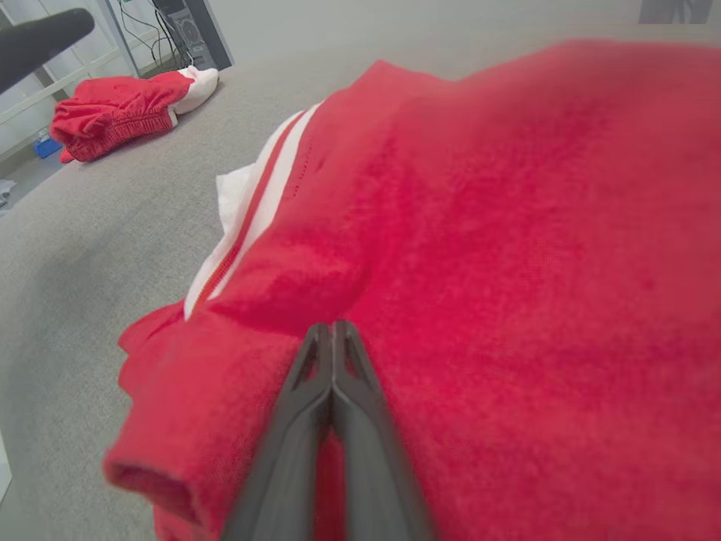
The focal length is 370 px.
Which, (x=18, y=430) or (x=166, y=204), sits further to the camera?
(x=166, y=204)

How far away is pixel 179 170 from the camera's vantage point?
0.27 metres

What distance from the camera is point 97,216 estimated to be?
0.885 ft

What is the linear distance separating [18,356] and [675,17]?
740 millimetres

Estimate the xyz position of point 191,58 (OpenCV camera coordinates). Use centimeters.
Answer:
(-71.2, -88.7, 154.6)

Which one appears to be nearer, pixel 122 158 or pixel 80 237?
pixel 80 237

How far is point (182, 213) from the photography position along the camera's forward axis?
0.23m

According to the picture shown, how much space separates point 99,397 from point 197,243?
0.298 ft

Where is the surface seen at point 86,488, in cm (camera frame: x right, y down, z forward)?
(-10.2, 8.1, 12.1)

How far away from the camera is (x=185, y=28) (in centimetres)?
148.2

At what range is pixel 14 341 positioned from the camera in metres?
0.20

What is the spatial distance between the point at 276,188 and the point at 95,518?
0.442 feet

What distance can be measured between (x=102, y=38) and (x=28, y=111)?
1.863 ft

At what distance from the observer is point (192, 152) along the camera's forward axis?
292mm

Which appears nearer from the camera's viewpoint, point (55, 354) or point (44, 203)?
point (55, 354)

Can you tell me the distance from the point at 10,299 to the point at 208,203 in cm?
17.2

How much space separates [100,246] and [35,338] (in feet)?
0.23

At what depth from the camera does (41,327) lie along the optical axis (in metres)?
0.20

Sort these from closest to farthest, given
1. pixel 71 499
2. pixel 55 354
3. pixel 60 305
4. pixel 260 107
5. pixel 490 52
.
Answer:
pixel 71 499 → pixel 55 354 → pixel 60 305 → pixel 490 52 → pixel 260 107

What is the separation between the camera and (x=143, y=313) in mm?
174

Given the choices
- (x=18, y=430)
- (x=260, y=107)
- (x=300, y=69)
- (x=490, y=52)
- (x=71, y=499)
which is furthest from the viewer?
(x=300, y=69)

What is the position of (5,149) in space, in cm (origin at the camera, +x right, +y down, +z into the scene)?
(-181.3, -62.7, 173.2)

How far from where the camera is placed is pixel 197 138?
0.31 meters
